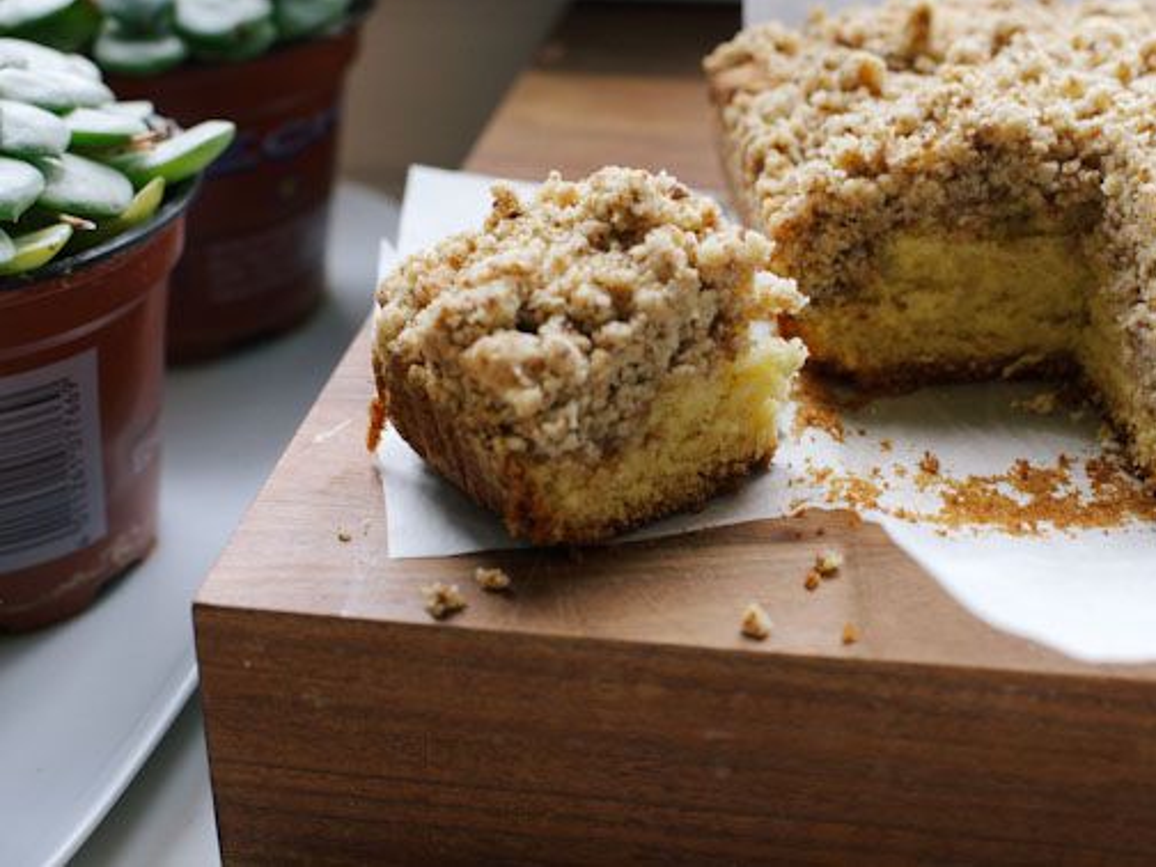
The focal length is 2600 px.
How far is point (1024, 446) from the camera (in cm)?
59.4
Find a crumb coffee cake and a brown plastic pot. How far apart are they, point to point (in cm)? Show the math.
Crumb coffee cake: at (588, 356), depth ≈ 52.8 cm
Brown plastic pot: at (255, 191), depth ≈ 69.0 cm
Difference in the image plane ≈ 10.7 cm
Depth difference = 69.0 - 52.8 = 16.2 cm
Distance = √(difference in the image plane² + depth difference²) = √(10.7² + 16.2²) = 19.4 cm
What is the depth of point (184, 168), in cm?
58.1
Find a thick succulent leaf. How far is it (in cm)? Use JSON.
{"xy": [214, 8], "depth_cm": 64.6}
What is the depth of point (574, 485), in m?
0.53
